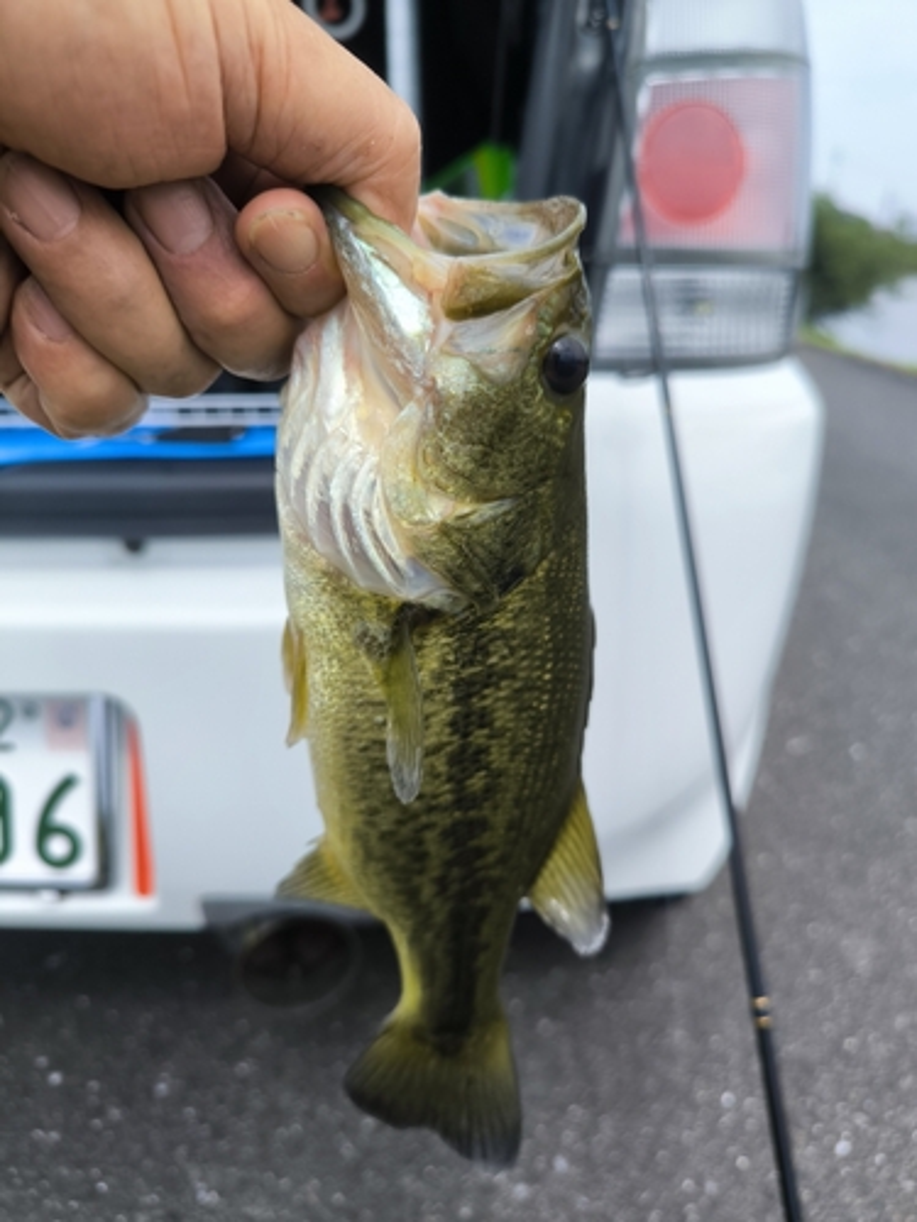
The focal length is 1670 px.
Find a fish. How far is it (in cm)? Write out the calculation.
Location: (446, 629)
Endpoints: (438, 196), (468, 1157)
Span in pixels = √((468 - 438)² + (1157 - 196)²) = 961 px
True span ≈ 23.5 cm
Distance from the camera = focal length × true span / span in pixels = 1670 × 23.5 / 961 = 40.8 cm
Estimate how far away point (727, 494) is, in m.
0.560
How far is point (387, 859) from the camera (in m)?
0.453
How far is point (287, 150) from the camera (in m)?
0.358
